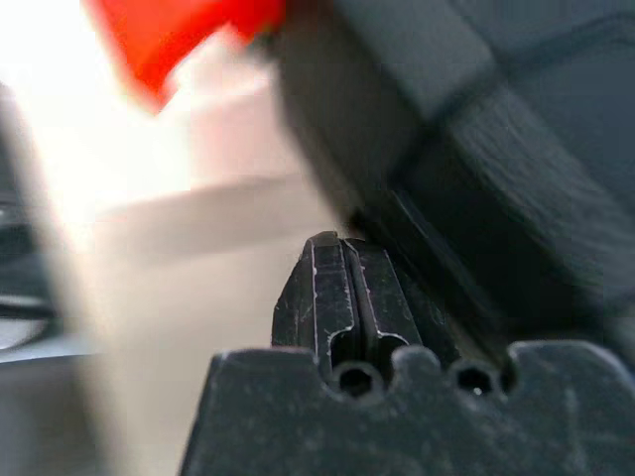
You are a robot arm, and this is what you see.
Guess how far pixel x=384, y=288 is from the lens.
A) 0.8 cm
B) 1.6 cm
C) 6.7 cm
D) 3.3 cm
C) 6.7 cm
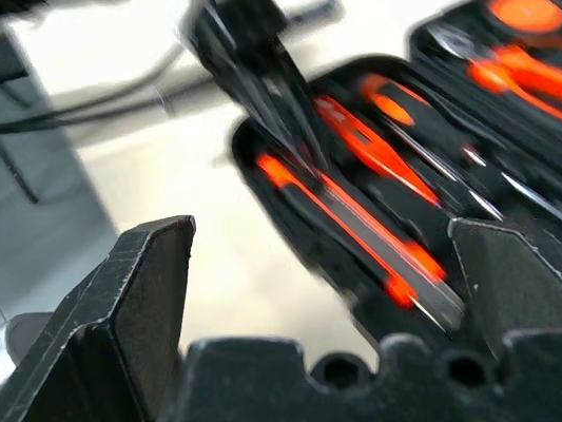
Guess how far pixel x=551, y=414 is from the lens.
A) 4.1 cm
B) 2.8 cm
A) 4.1 cm
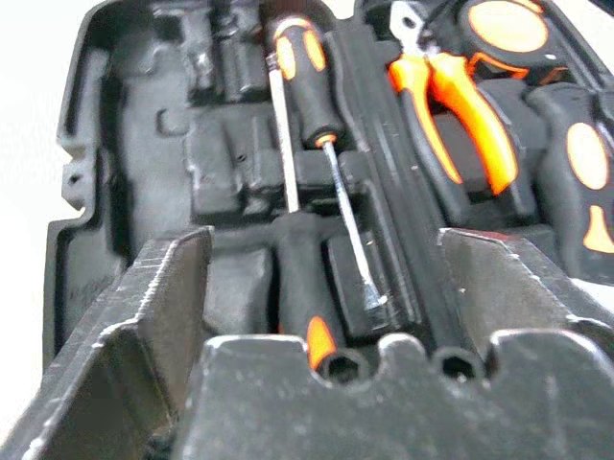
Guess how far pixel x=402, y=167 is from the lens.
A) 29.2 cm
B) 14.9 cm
B) 14.9 cm
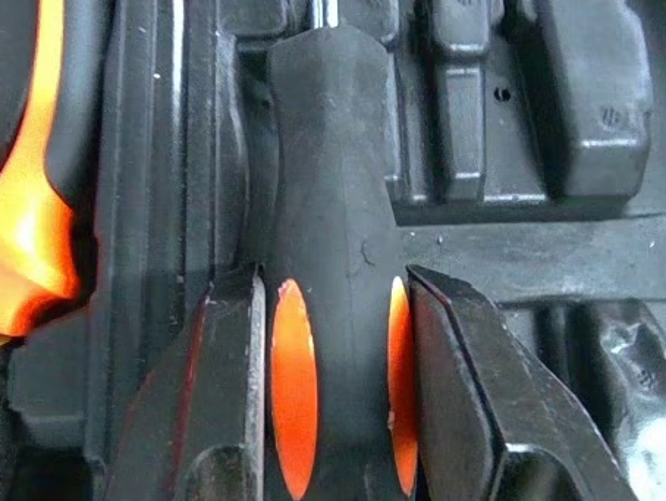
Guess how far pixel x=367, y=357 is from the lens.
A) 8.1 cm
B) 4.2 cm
A) 8.1 cm
